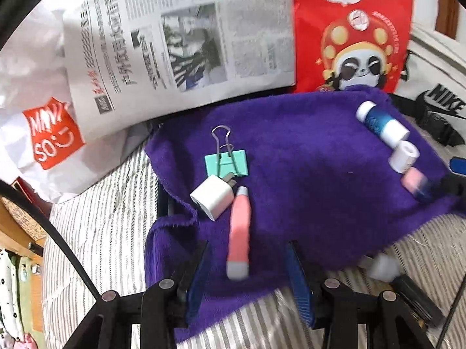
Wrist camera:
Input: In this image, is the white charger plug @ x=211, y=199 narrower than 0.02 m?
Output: nope
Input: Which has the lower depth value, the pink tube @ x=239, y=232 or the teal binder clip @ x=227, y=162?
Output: The pink tube is in front.
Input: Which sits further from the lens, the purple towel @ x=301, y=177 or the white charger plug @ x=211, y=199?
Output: the purple towel
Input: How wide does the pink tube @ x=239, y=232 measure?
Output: Probably around 0.016 m.
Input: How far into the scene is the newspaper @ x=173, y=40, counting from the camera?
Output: 0.159 m, roughly.
